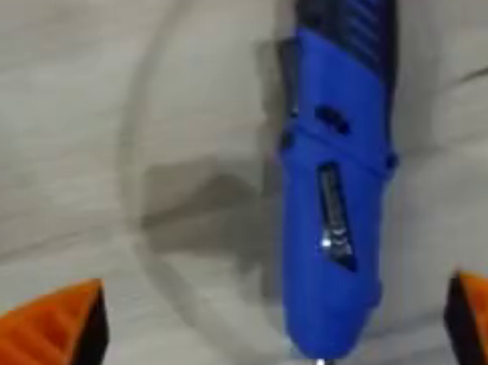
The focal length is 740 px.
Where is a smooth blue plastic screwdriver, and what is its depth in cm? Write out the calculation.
Pixel: (333, 148)
Opposite edges: (279, 152), (394, 152)
Size in the image = 394 − 279 = 115 px
Actual size ≈ 5.3 cm
Depth = focal length × actual size / size in the image = 740 × 5.3 / 115 = 34.1 cm
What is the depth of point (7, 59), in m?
0.36
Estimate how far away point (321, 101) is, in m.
0.33
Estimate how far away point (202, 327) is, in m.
0.39
